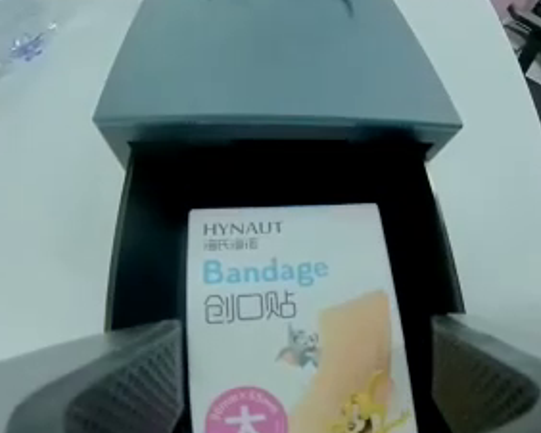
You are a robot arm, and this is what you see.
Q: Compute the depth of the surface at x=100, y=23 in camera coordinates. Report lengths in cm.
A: 21.4
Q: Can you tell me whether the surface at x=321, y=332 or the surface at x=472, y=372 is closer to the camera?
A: surface at x=472, y=372
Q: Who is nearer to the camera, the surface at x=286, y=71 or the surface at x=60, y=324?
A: surface at x=286, y=71
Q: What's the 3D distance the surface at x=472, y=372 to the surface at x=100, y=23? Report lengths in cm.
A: 33.3
